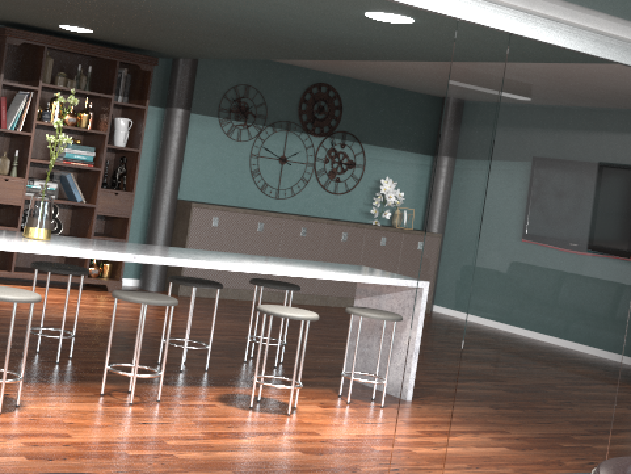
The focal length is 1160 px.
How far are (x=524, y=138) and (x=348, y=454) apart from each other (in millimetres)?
1625

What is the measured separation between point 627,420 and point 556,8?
1.93 meters

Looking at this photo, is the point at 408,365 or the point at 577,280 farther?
the point at 577,280

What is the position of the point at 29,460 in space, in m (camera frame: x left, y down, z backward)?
(1.07, 0.83, -4.36)

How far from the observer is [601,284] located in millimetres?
5085

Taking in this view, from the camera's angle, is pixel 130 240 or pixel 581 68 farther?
pixel 130 240

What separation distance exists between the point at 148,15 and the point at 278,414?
2.70m

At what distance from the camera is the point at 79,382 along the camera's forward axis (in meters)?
5.88

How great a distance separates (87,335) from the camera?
734 cm

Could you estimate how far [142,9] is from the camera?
6882 mm

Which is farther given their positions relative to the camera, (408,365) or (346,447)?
(346,447)

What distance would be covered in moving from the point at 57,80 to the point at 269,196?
8.37 feet

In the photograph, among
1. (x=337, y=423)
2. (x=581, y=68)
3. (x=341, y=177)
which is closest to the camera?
(x=581, y=68)

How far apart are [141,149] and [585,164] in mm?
5391

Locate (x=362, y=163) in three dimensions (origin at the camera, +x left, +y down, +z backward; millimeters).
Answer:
(-473, -739, -11670)

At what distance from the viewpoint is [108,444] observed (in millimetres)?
4763

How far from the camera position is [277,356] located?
7213 millimetres

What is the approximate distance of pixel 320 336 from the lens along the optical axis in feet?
29.3

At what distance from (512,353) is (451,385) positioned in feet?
1.09

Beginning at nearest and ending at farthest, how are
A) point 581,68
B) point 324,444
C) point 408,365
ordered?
point 408,365 → point 581,68 → point 324,444

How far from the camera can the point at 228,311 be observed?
959 cm

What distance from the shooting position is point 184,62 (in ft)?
33.1

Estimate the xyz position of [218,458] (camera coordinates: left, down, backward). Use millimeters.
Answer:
(399, 908, -4809)
